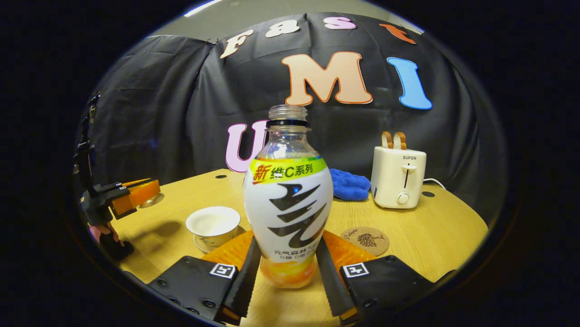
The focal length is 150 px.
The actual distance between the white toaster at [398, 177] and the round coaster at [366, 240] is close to 20.7 centimeters.
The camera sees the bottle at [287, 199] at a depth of 7.9 centimeters.
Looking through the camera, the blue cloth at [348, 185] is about 43.7 centimeters away.
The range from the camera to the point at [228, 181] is 62.7 centimeters.
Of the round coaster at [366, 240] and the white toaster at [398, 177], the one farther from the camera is the white toaster.
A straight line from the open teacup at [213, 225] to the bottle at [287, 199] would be 18.4 centimeters long.
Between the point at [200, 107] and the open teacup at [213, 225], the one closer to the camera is the open teacup at [213, 225].
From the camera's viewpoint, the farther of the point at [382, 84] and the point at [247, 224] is the point at [382, 84].
